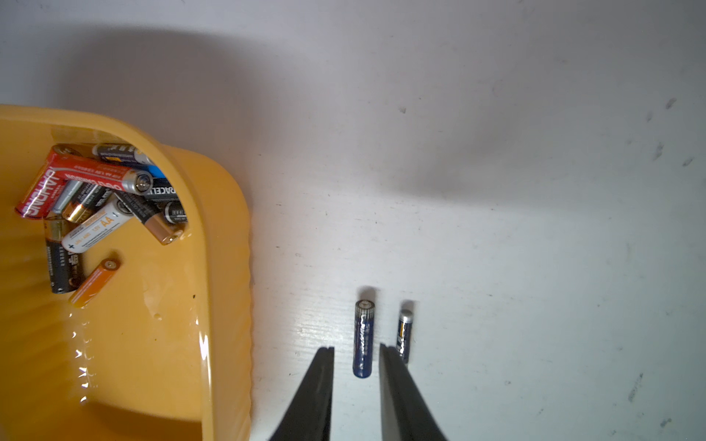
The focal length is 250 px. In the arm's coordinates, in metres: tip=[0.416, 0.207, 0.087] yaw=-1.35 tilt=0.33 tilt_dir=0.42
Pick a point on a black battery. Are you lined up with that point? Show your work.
Black battery: at (64, 262)
Going straight down, the gripper lands at: (360, 283)
Offset right in the image ≈ -0.202 m
Offset up in the image ≈ 0.009 m
Image right, in the arm's axes = (cos(yaw), sin(yaw)) = (cos(-1.35), sin(-1.35)) = (0.219, -0.976)
Image up, in the arm's axes = (-sin(yaw), cos(yaw)) = (0.976, 0.219)
Move = offset right * image right + offset up * image up = -0.202 * (0.219, -0.976) + 0.009 * (0.976, 0.219) = (-0.035, 0.199) m
Target = tip + move = (0.416, 0.207) + (-0.035, 0.199) = (0.381, 0.406) m
Distance to move = sqrt((-0.035)^2 + 0.199^2) = 0.202 m
Lined up (within 0.02 m)? 0.202 >= 0.02, so no
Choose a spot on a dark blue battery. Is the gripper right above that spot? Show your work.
Dark blue battery: at (364, 305)
Going straight down, the gripper lands at: (360, 283)
Offset right in the image ≈ 0.003 m
Offset up in the image ≈ -0.012 m
Image right, in the arm's axes = (cos(yaw), sin(yaw)) = (cos(-1.35), sin(-1.35)) = (0.219, -0.976)
Image up, in the arm's axes = (-sin(yaw), cos(yaw)) = (0.976, 0.219)
Move = offset right * image right + offset up * image up = 0.003 * (0.219, -0.976) + (-0.012) * (0.976, 0.219) = (-0.011, -0.006) m
Target = tip + move = (0.416, 0.207) + (-0.011, -0.006) = (0.405, 0.201) m
Distance to move = sqrt((-0.011)^2 + (-0.006)^2) = 0.013 m
Lined up (within 0.02 m)? 0.013 < 0.02, so yes
